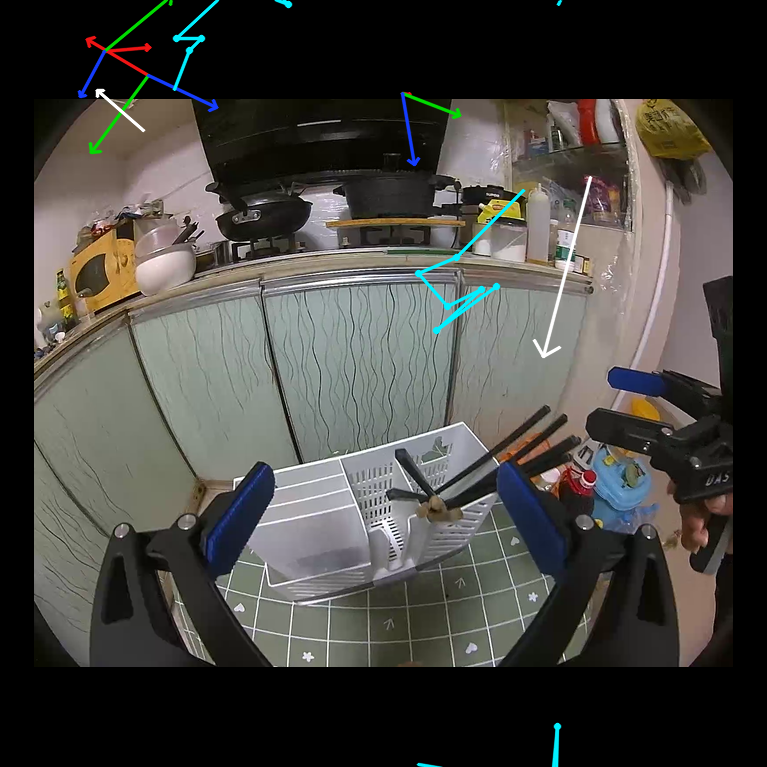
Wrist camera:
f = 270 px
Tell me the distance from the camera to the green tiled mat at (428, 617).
0.23 m
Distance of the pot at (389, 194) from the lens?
0.64 m
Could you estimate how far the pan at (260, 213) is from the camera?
0.58 m
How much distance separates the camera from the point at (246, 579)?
0.26 m
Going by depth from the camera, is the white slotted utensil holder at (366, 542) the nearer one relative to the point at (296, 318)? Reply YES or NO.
YES
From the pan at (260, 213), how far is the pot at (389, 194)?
0.36 m
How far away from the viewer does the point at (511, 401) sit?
0.75 m
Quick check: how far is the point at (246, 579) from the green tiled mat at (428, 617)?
0.24 m
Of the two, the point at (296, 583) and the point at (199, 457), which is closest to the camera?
The point at (296, 583)
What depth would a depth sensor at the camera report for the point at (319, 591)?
0.22 m
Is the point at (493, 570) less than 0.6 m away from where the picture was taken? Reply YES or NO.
YES
